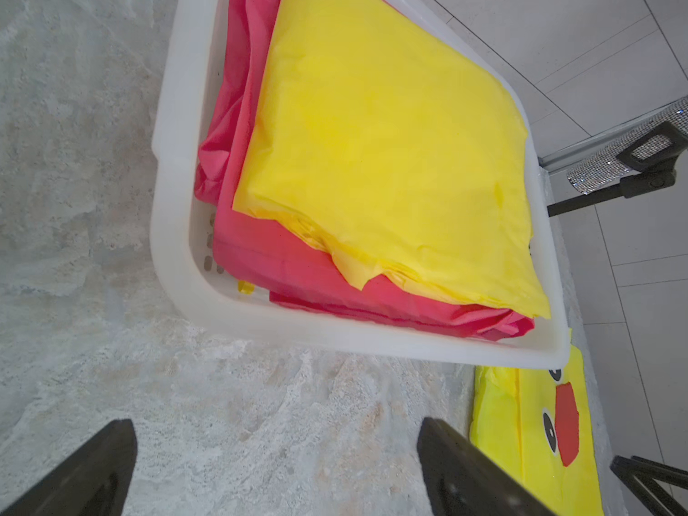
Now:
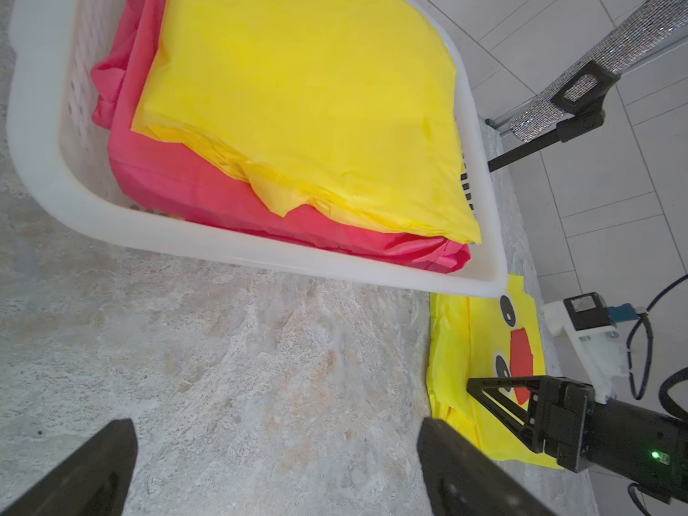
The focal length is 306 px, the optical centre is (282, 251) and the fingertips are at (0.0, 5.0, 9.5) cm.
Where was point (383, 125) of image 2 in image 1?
[457, 195]
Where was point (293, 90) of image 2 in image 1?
[376, 164]
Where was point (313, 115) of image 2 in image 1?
[393, 189]
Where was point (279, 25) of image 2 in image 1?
[366, 101]
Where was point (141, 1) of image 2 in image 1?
[239, 76]
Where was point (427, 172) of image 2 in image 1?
[498, 244]
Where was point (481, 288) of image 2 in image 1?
[539, 360]
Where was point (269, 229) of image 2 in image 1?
[348, 302]
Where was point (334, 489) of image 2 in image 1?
out of view
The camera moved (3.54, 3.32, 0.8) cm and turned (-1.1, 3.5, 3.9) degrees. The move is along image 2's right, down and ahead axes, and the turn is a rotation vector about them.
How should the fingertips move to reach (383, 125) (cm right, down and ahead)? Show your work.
Match in image 1: (457, 195)
Lens distortion: small, but non-square pixels can throw off triangulation
Estimated depth ≈ 21.4 cm
Right of the camera ≈ 7.1 cm
Down from the camera ≈ -8.2 cm
Offset = (right, down, depth) - fingertips = (7.1, -8.2, 21.4) - (0.0, 5.0, 9.5) = (7.1, -13.2, 11.9) cm
If I closed now, would that point be between the fingertips? no
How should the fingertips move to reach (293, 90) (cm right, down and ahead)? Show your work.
Match in image 1: (376, 164)
Lens distortion: small
Corrected for the turn = (376, 164) rotated by (1.1, -3.5, -3.9) degrees = (350, 154)
Parallax in y = 154 - 90 = 64 px
Pixels from centre = 154 - 251 = -97 px
Depth = (focal length · move down - pixels from centre · move ahead) / parallax = (306 · 3.32 - (-97) · 0.8) / 64 = (1015.92 - (-77.6)) / 64 = 1093.52 / 64 = 17.1 cm
Right of the camera ≈ 0.6 cm
Down from the camera ≈ -8.5 cm
Offset = (right, down, depth) - fingertips = (0.6, -8.5, 17.1) - (0.0, 5.0, 9.5) = (0.6, -13.5, 7.6) cm
If I closed now, would that point be between the fingertips? no
